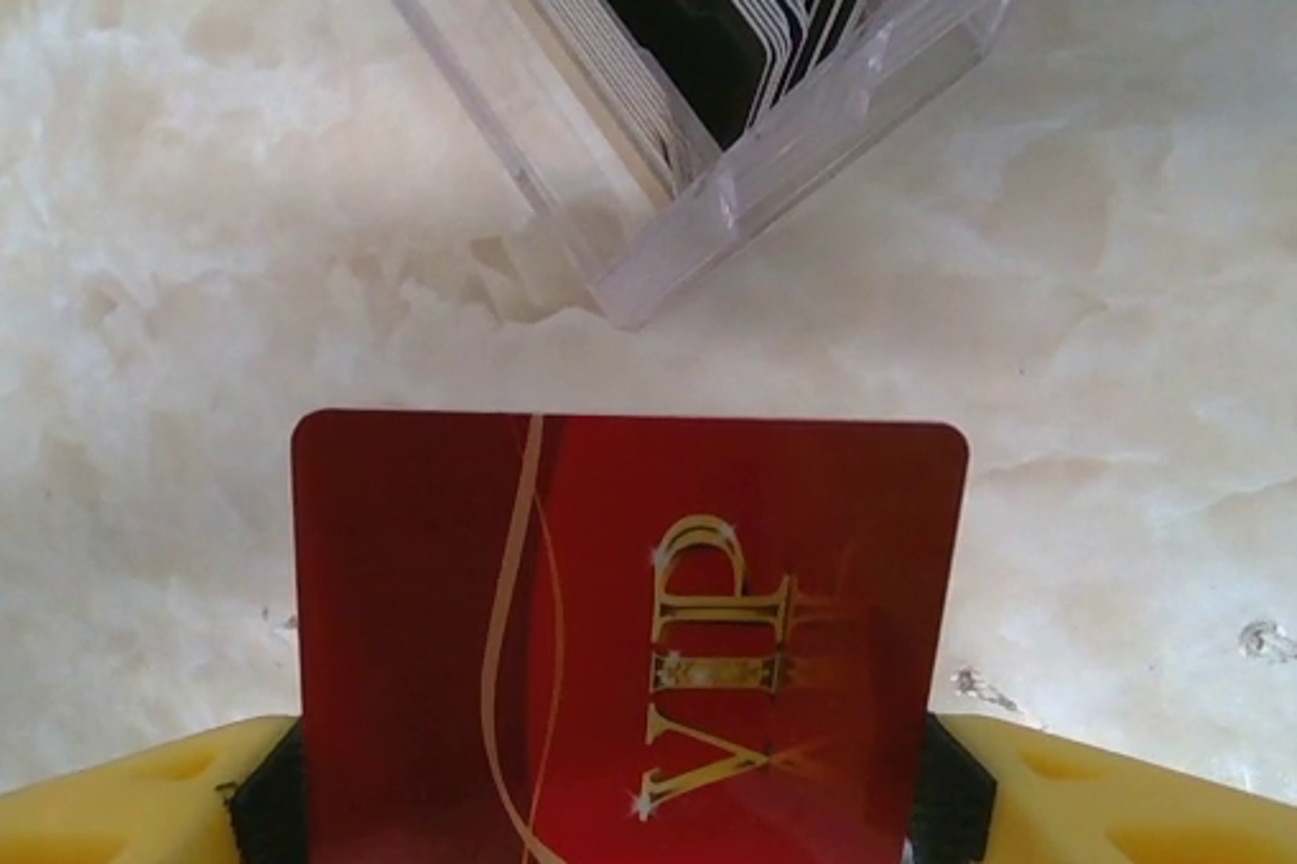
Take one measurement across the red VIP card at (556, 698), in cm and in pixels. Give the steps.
Actual span ≈ 5.3 cm
Opposite edges: (304, 698), (926, 698)
Span in pixels = 926 - 304 = 622 px
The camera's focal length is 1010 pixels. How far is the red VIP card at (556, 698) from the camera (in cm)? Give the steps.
Depth = focal length · actual span / span in pixels = 1010 · 5.3 / 622 = 8.6 cm
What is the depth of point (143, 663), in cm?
30.4
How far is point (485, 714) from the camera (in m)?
0.083
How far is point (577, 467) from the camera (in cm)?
7.9
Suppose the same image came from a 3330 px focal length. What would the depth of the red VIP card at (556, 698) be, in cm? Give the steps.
Depth = focal length · actual span / span in pixels = 3330 · 5.3 / 622 = 28.4 cm
